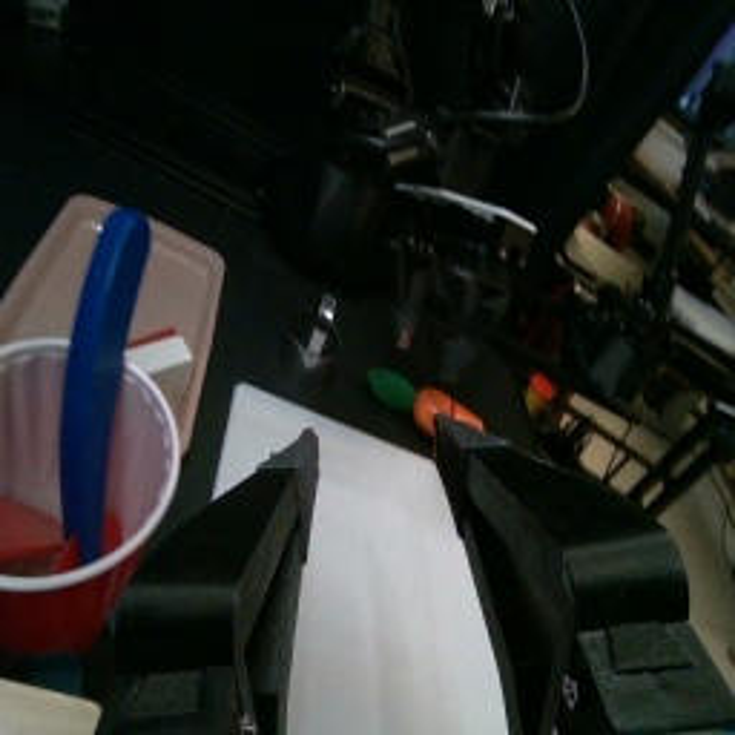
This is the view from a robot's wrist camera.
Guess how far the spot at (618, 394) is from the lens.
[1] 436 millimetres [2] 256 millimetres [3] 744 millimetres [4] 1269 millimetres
3
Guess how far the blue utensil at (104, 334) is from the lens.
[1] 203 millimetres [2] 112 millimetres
1
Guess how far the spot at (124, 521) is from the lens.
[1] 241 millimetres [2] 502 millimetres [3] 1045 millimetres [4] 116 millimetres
1
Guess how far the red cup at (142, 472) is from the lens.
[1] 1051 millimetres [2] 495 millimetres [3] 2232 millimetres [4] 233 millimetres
4
